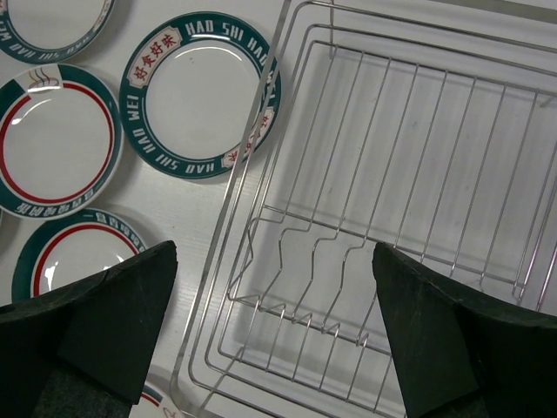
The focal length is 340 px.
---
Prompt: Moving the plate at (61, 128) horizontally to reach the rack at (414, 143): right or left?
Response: right

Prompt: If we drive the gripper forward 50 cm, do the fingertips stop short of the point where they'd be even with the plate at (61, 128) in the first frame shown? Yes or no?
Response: no

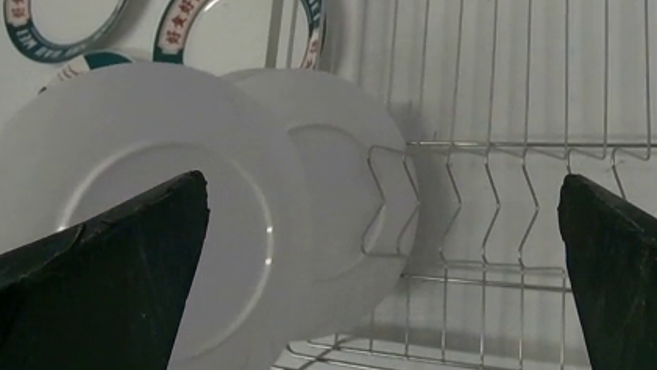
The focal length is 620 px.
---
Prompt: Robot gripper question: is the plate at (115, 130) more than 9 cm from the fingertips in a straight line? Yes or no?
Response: yes

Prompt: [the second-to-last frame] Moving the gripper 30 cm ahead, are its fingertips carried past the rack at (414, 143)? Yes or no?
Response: yes

